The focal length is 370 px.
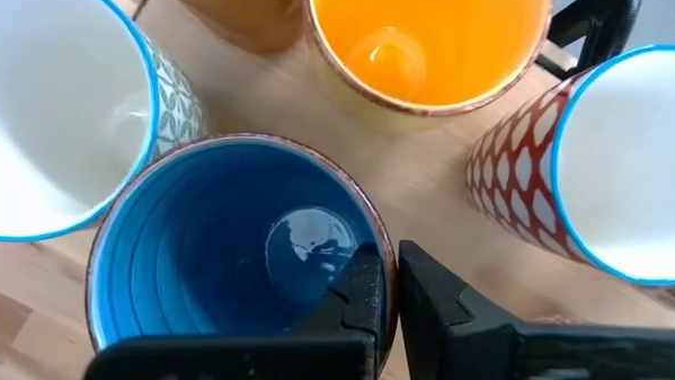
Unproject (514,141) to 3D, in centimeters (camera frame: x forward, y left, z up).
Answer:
(15.9, -7.9, 2.2)

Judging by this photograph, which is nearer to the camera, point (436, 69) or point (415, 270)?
point (415, 270)

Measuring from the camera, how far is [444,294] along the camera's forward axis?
0.070 metres

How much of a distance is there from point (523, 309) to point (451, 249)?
0.063 metres

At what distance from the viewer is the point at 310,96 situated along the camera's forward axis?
0.226 m

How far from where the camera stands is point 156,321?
116 millimetres

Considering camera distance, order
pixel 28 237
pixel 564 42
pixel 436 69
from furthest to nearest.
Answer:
pixel 564 42
pixel 436 69
pixel 28 237

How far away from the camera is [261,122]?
22.5 cm

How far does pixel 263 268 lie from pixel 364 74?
13.1 centimetres

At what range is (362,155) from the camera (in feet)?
0.746

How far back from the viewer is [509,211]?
162 mm

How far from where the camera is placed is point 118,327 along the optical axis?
104mm

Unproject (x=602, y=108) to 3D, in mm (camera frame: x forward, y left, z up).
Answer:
(126, -94, 29)

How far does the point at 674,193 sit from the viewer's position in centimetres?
12.5

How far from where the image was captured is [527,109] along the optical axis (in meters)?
0.165

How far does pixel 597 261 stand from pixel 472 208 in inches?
4.21

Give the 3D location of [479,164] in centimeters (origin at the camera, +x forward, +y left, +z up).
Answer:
(19.9, -7.9, 1.4)

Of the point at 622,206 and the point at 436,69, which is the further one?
the point at 436,69

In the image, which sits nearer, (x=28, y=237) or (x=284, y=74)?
(x=28, y=237)

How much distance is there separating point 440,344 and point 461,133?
18.9 cm

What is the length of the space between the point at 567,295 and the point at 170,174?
247 mm

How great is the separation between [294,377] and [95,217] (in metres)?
0.113

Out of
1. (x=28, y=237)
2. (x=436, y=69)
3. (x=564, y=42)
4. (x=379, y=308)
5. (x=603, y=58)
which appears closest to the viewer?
(x=379, y=308)
